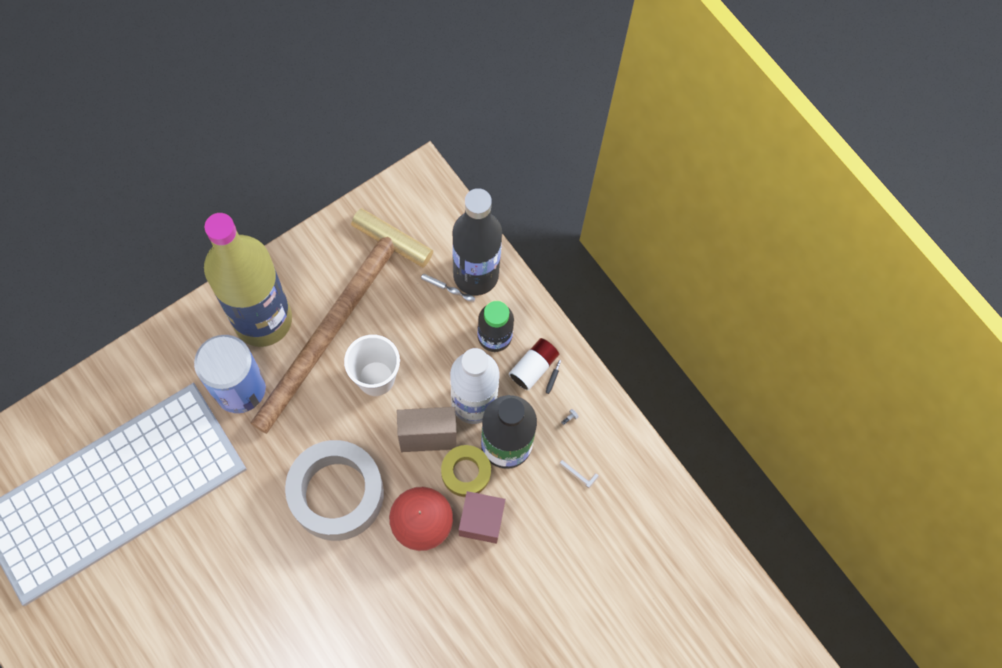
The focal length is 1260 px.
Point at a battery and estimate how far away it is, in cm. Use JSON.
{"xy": [534, 364], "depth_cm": 157.0}
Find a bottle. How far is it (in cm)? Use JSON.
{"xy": [477, 246], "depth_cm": 148.6}
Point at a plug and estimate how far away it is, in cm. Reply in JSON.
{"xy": [553, 378], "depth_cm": 159.0}
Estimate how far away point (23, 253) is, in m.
2.557
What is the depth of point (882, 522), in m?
2.096
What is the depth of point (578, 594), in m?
1.515
